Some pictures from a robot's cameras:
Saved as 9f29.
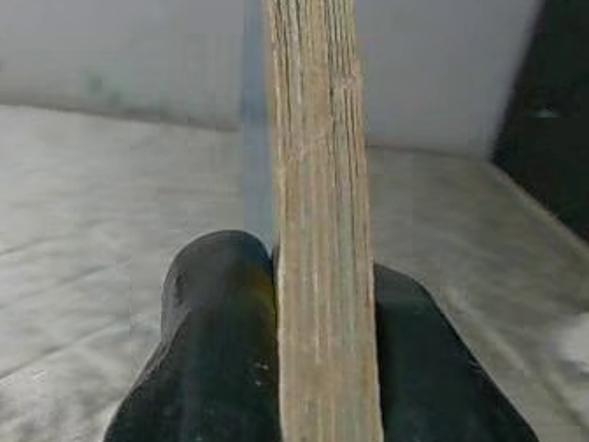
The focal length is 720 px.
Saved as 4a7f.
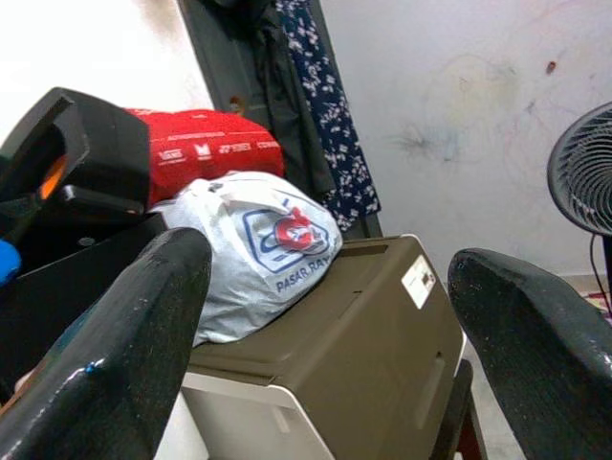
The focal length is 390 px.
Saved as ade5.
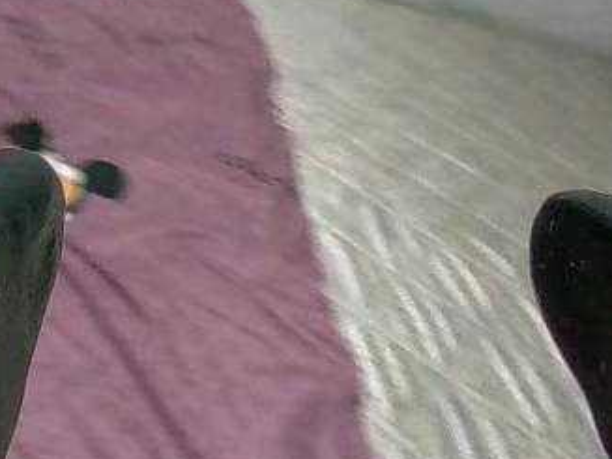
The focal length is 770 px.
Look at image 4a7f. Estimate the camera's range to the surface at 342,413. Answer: The depth is 384 mm.
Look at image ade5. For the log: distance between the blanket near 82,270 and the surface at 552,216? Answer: About 543 mm apart.
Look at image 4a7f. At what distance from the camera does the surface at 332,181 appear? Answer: It's roughly 1225 mm from the lens.
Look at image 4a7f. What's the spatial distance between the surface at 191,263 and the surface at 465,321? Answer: Straight line: 68 mm.
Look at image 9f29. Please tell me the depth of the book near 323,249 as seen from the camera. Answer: The depth is 70 mm.
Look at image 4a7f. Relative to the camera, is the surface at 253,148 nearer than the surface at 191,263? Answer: No
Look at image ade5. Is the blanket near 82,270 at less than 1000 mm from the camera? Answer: Yes
